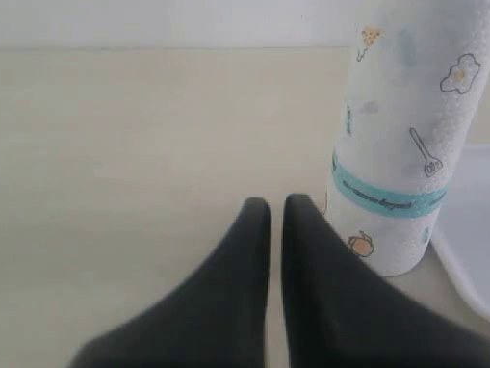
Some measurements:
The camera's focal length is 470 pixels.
gripper has to go left to reach the roll? Return a boolean.
Answer:
false
How far in front of the end effector tip, along its axis, is the roll?
Answer:
14.9 cm
